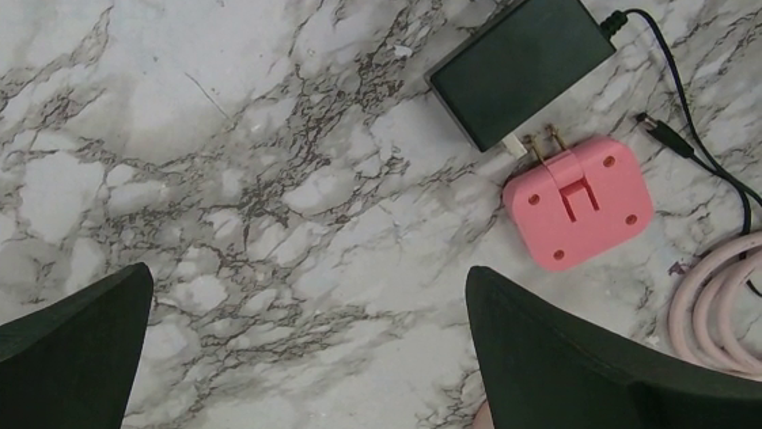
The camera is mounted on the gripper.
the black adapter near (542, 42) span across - 45 mm.
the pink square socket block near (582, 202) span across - 66 mm.
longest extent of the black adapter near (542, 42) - 71 mm.
